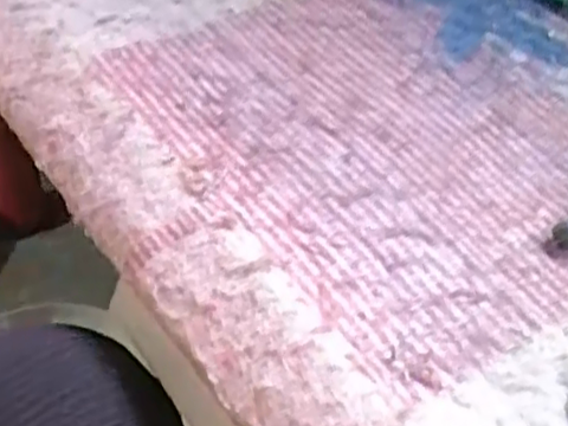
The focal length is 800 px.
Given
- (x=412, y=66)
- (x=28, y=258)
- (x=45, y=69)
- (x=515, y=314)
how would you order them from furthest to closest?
(x=28, y=258) > (x=412, y=66) > (x=45, y=69) > (x=515, y=314)

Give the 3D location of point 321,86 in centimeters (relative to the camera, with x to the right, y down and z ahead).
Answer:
(1.5, -5.3, 34.9)

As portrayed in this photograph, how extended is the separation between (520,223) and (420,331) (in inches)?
2.77

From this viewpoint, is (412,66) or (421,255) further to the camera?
(412,66)

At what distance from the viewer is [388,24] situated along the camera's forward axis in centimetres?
38.9

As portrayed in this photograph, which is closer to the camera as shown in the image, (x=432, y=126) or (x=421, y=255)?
(x=421, y=255)

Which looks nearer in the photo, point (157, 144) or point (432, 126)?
point (157, 144)

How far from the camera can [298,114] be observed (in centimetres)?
33.3

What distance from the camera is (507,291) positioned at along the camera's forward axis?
28.8 centimetres

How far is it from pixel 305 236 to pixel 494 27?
156 mm

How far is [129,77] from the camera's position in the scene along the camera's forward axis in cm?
32.9

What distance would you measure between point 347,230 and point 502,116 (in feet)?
0.33

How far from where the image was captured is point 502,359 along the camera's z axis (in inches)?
10.61

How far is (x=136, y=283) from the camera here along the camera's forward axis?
0.902 ft

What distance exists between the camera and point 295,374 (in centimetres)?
25.0

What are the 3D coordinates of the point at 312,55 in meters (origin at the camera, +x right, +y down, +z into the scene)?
(0.012, -0.069, 0.359)

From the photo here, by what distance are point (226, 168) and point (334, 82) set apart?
3.12 inches

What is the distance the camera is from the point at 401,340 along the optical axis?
0.26m

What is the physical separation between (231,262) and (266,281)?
1.5 cm

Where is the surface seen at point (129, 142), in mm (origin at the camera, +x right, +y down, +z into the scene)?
(-59, -27, 304)

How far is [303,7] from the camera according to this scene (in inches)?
14.60

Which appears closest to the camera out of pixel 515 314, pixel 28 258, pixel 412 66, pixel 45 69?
pixel 515 314

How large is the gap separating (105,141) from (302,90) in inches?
3.45
